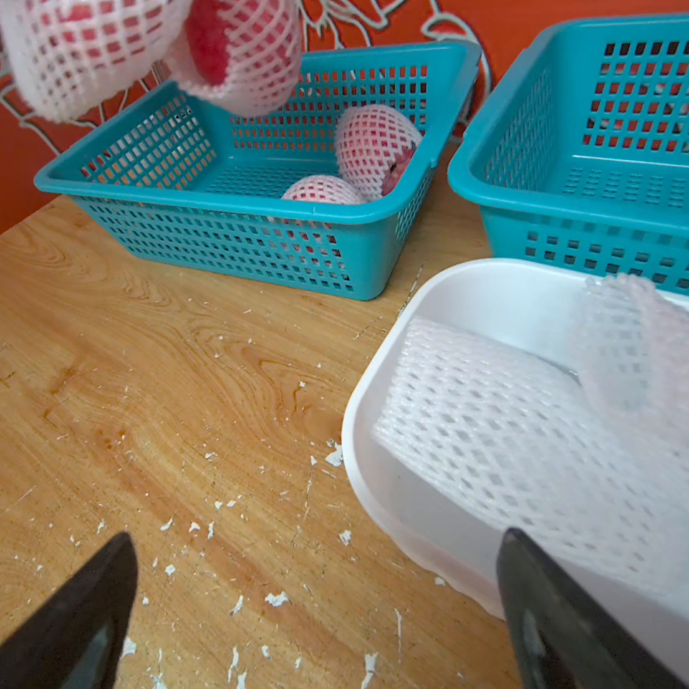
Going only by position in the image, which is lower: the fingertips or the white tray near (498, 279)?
The fingertips

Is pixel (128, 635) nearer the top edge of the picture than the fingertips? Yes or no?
No

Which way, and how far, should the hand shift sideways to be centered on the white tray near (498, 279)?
104 mm to the right

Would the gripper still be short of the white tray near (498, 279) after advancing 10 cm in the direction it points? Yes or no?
Yes

